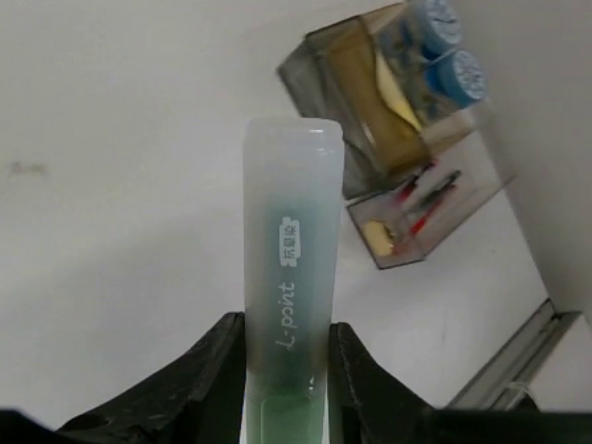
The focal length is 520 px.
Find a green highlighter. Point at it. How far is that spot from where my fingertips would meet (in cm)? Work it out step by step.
Where the fingertips would meet: pixel (286, 329), depth ≈ 14.9 cm
Green highlighter: pixel (292, 293), depth ≈ 13.2 cm
Ahead = object depth - fingertip depth = 13.2 - 14.9 = -1.7 cm
Right of the fingertips ≈ 0.2 cm
Down from the fingertips ≈ -1.1 cm
Distance = √(ahead² + right² + down²) = √((-1.7)² + 0.2² + (-1.1)²) = 2.0 cm
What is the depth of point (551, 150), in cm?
70.7
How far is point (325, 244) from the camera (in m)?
0.13
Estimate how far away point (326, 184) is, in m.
0.12
